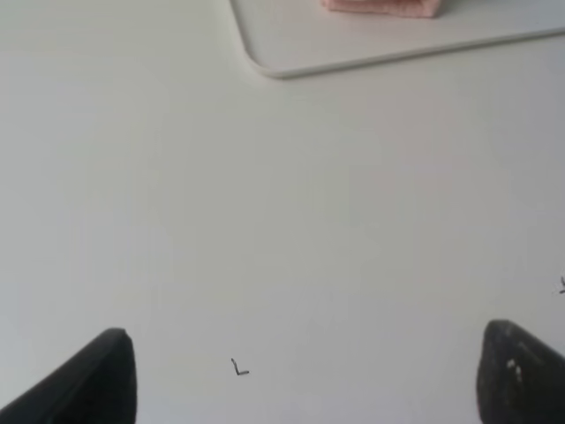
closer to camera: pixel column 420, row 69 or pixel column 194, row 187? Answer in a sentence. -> Looking at pixel column 420, row 69 and pixel column 194, row 187, the camera sits closer to pixel column 194, row 187.
